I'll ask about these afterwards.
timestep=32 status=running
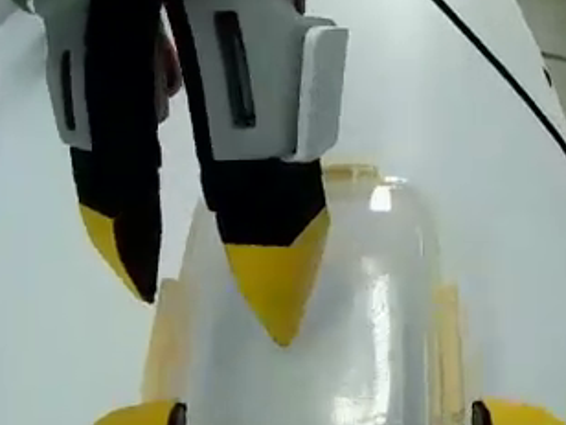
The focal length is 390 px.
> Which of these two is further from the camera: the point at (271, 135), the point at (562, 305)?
the point at (562, 305)
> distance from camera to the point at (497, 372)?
about 17.2 centimeters
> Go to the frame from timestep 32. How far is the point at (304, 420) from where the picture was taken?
about 18.0 centimeters
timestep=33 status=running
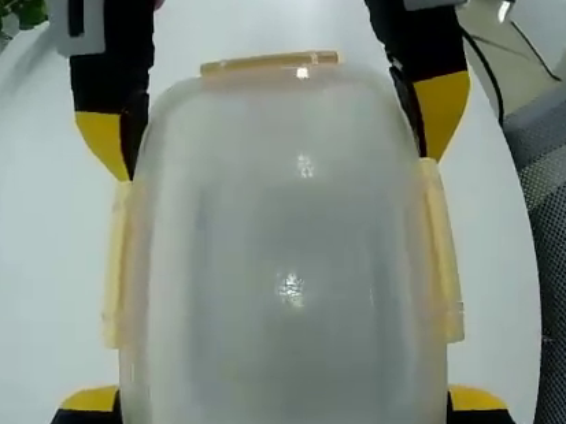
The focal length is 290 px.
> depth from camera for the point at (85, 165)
about 20.1 centimeters
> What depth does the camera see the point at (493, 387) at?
about 11.2 centimeters
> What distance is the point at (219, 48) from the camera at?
about 23.6 centimeters
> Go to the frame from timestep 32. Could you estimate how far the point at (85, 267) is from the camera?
about 26.0 centimeters
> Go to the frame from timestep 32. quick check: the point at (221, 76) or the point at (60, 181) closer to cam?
the point at (221, 76)
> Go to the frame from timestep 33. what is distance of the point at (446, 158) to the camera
about 17.2 centimeters
